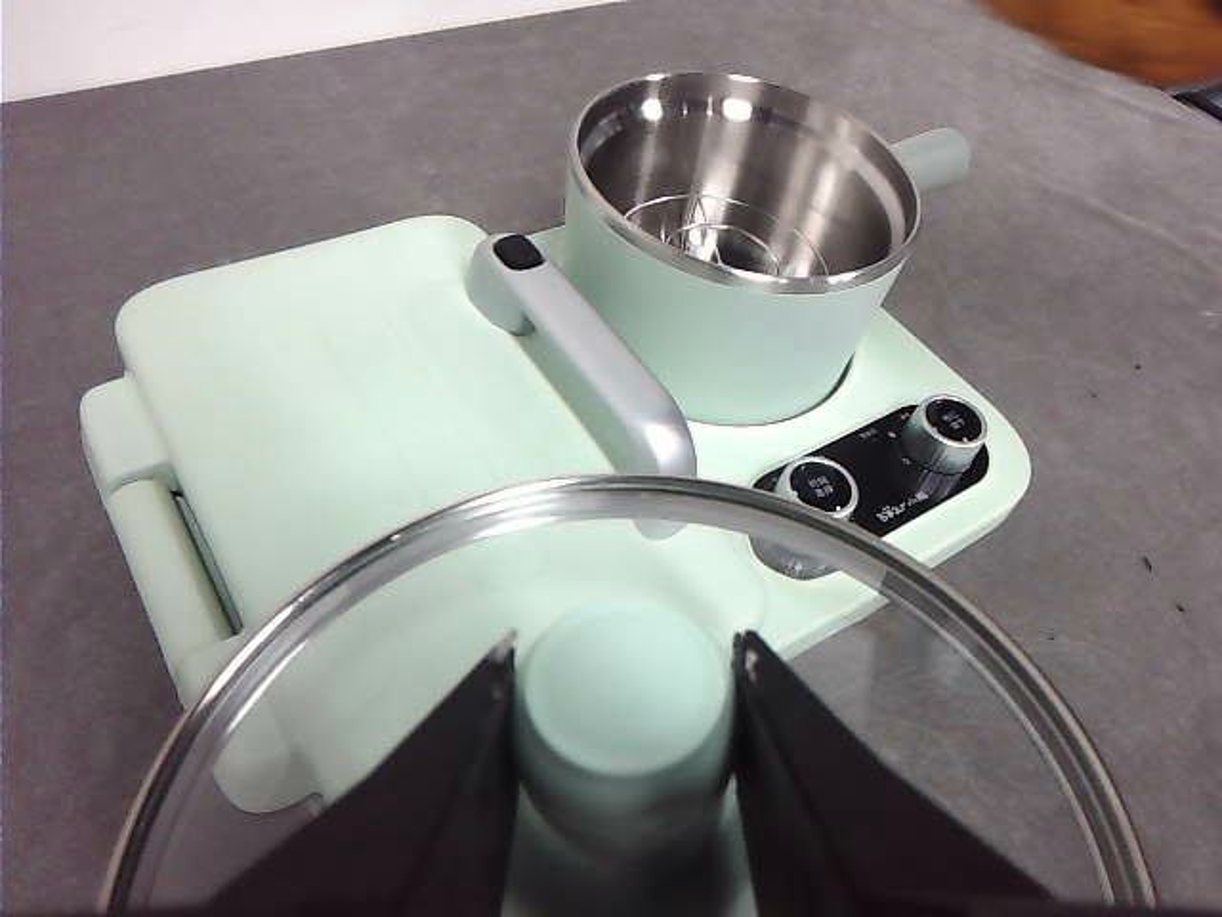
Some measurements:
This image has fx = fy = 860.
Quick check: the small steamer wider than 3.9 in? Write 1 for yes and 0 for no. 1
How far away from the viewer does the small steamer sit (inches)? approximately 17.7 in
